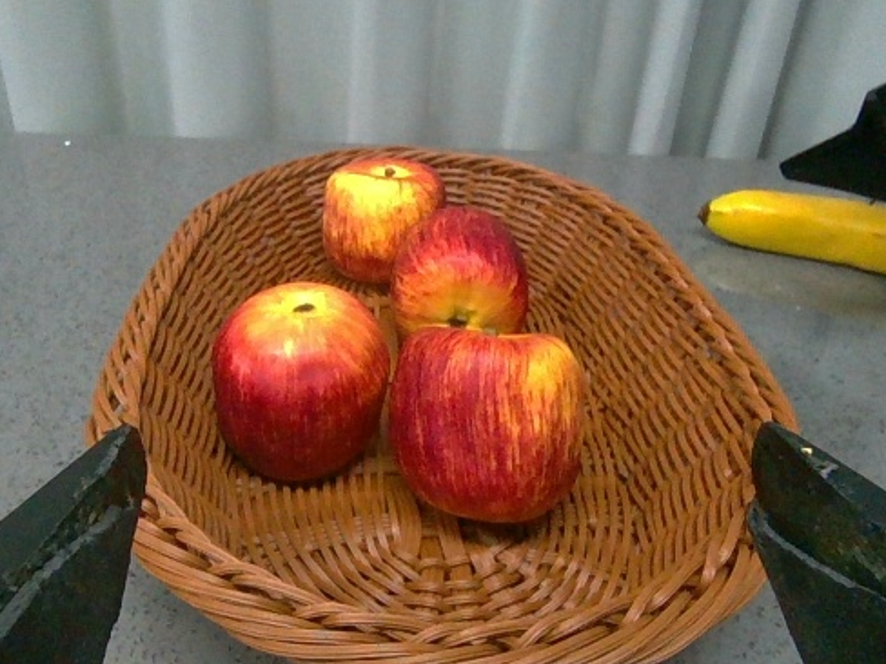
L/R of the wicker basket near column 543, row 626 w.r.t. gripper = right
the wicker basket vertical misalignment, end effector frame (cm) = down by 7.8
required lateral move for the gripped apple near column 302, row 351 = left
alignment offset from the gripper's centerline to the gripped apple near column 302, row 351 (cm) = left by 3.3, down by 7.9
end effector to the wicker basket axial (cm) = 2.4
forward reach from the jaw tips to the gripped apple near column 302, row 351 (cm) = 13.3
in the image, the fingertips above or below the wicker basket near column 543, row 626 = above
